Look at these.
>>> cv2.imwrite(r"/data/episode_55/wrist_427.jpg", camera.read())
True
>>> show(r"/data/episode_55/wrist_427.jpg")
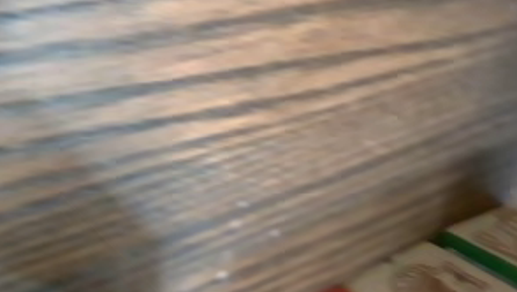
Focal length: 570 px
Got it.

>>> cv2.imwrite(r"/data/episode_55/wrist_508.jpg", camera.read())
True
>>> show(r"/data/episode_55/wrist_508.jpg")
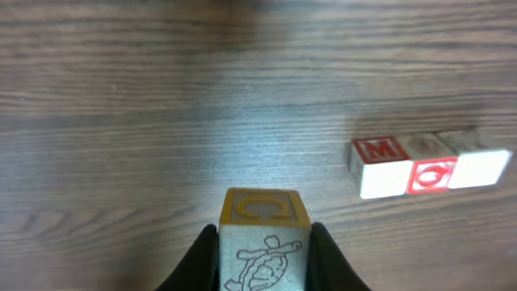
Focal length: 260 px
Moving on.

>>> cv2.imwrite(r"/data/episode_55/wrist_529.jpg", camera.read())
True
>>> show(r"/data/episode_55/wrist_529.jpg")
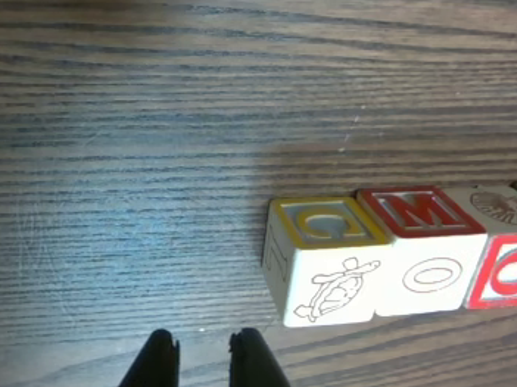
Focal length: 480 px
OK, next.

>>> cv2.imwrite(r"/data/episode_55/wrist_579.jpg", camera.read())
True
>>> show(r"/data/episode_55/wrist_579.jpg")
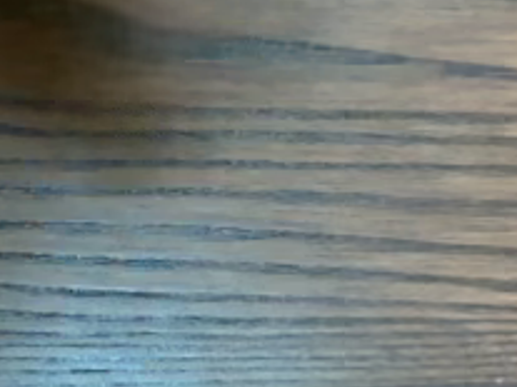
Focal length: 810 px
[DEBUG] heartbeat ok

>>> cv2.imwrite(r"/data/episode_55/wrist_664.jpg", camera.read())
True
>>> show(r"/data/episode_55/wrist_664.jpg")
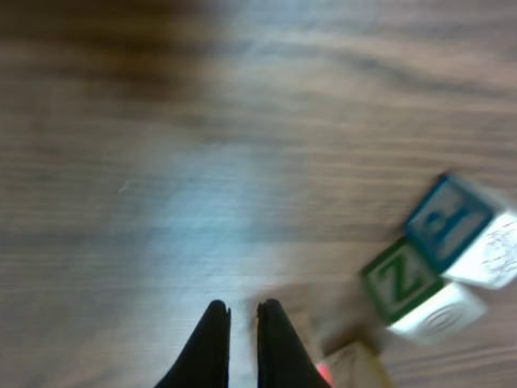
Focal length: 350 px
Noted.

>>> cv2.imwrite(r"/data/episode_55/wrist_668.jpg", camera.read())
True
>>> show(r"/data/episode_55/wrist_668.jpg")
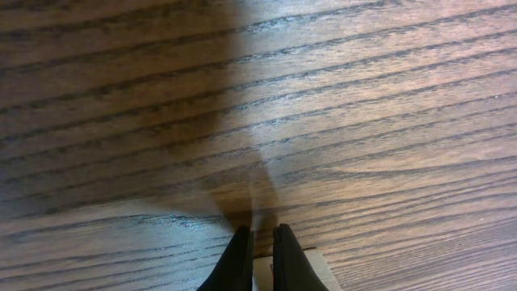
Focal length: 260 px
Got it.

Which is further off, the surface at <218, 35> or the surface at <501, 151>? the surface at <501, 151>
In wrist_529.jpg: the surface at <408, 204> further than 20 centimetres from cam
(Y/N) N
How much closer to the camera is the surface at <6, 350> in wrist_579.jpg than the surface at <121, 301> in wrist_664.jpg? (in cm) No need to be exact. 2 centimetres
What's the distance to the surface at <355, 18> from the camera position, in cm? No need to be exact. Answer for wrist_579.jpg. 12 centimetres
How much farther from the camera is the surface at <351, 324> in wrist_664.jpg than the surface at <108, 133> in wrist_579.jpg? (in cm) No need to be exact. 7 centimetres
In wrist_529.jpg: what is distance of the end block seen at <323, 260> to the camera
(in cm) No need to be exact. 14 centimetres
